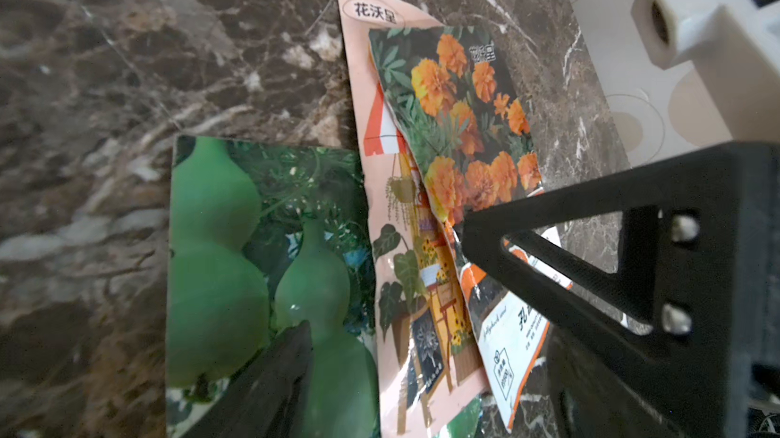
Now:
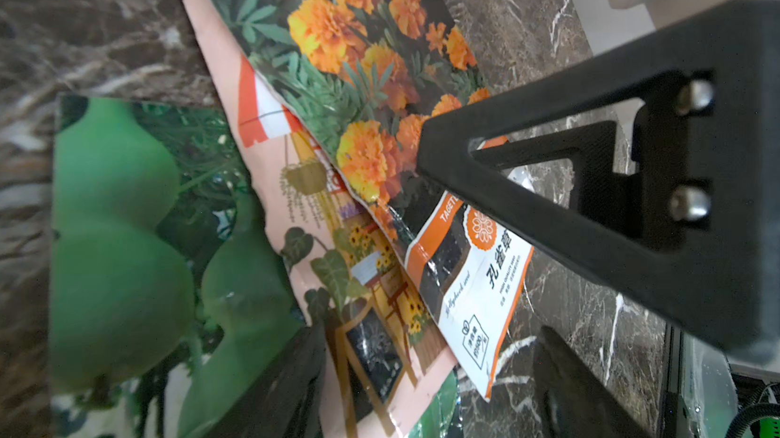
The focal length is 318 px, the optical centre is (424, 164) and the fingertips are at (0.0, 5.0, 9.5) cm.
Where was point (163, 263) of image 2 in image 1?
[245, 279]
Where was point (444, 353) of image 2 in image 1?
[476, 374]
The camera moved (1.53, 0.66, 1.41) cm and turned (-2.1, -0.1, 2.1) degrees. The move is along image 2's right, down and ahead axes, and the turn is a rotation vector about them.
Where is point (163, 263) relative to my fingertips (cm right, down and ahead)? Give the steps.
Match in image 1: (245, 279)
Lens distortion: small
Without the rotation = (245, 279) rotated by (2.1, 0.1, -2.1) degrees = (252, 272)
Disparity in x = 252 - 163 = 89 px
Pixels from centre = 252 - 424 = -172 px
Depth = (focal length * move right - pixels from centre * move ahead) / disparity = (318 * 1.53 - (-172) * 1.41) / 89 = (486.54 - (-242.52)) / 89 = 729.06 / 89 = 8.2 cm
Right of the camera: about -6.8 cm
Down from the camera: about 2.4 cm
From the fingertips = (right, down, depth) - fingertips = (-6.8, 2.4, 8.2) - (0.0, 5.0, 9.5) = (-6.8, -2.6, -1.3) cm
Between the fingers? no
